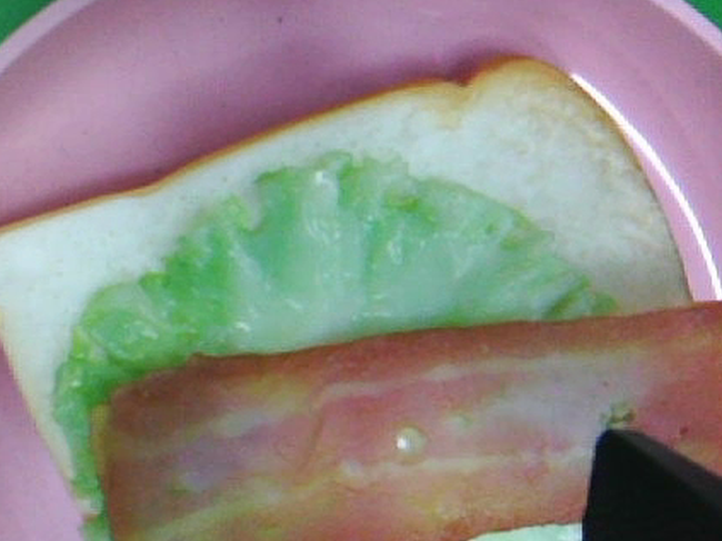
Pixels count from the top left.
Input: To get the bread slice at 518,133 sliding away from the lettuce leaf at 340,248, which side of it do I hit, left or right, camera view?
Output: left
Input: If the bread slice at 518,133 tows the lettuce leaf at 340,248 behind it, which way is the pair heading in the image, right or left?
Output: right
